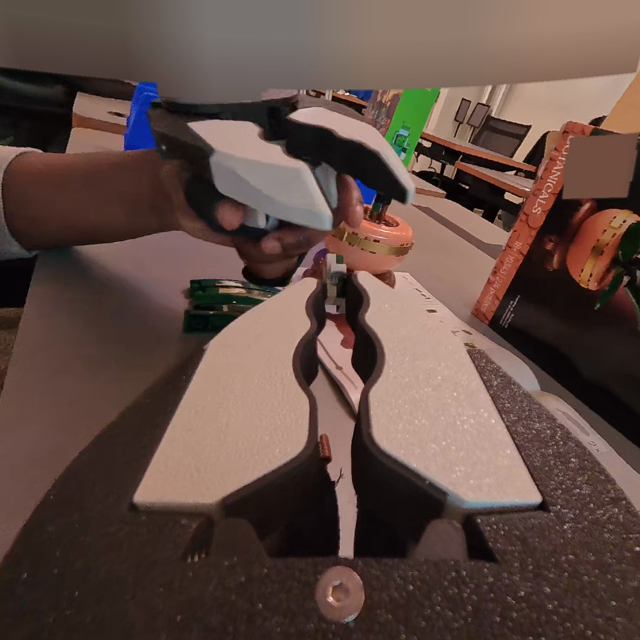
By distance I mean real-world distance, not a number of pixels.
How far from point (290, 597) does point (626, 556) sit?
0.047 meters

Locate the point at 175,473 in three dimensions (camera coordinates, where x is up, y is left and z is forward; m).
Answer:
(-0.025, 0.024, 0.069)

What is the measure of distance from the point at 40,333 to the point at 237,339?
7.54 inches

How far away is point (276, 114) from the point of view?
0.683 ft

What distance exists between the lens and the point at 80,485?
6.8cm

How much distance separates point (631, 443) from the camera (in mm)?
290

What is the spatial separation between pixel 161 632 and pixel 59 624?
0.049ft

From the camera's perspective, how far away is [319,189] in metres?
0.140

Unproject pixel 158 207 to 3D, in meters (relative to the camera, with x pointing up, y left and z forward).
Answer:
(0.077, 0.109, 0.282)

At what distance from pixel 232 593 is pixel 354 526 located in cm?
14.6

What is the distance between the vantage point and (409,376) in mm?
86

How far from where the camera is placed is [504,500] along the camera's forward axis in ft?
0.205

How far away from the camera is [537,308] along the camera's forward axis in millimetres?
352

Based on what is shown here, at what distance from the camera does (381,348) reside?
9.3 centimetres

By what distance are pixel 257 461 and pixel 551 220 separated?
1.174ft

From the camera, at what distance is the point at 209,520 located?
63 mm

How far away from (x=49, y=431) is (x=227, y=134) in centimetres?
14.9

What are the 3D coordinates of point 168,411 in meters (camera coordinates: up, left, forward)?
(-0.017, 0.029, 0.080)
